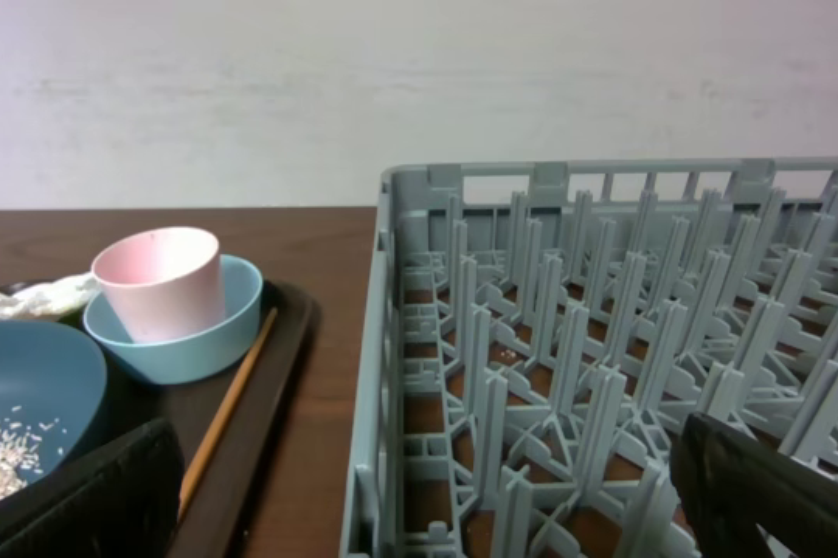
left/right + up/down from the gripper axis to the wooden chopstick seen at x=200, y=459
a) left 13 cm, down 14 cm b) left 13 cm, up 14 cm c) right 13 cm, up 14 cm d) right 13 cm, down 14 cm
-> a
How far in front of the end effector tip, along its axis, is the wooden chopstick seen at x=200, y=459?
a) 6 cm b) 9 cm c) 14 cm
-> c
